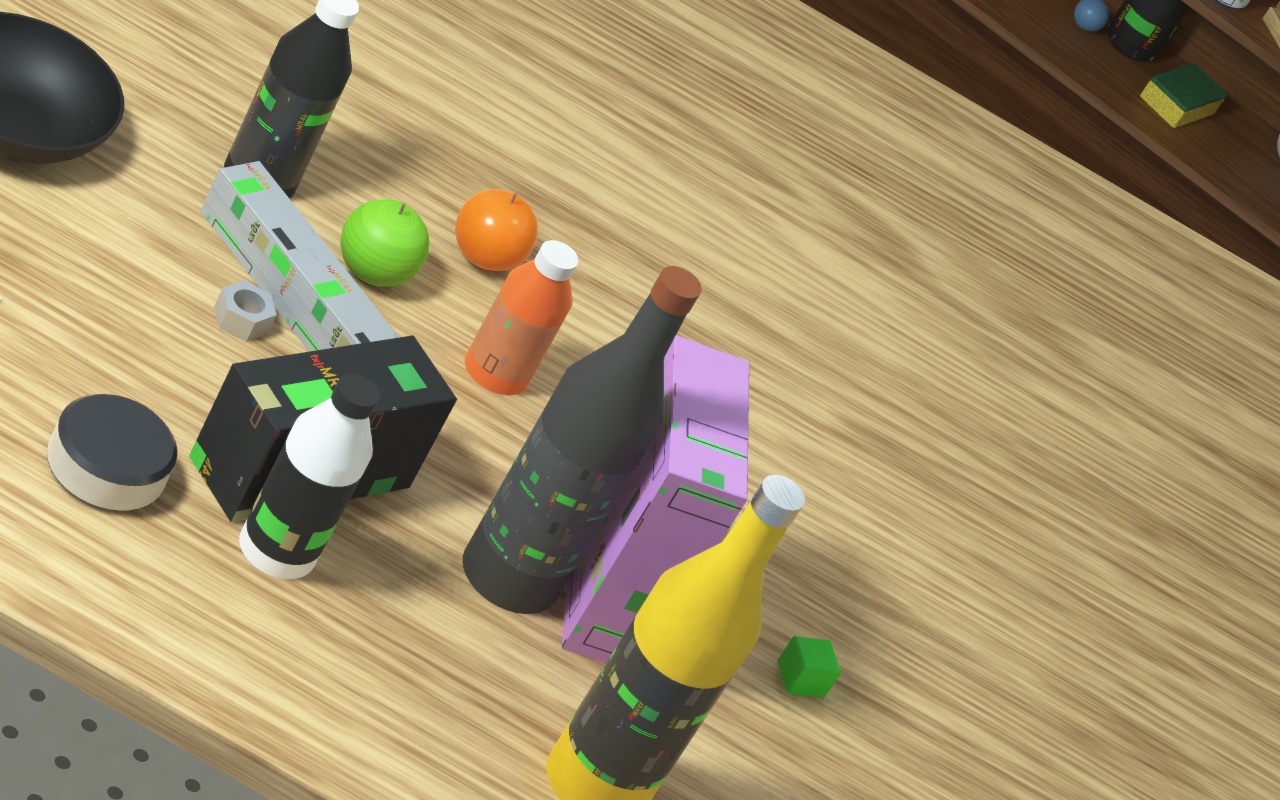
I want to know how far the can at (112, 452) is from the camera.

Approximately 2.26 metres

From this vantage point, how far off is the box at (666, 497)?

Approximately 2.25 metres

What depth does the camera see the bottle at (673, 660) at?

Approximately 2.15 metres

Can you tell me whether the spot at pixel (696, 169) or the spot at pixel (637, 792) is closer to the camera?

The spot at pixel (637, 792)

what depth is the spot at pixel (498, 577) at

Approximately 2.34 metres

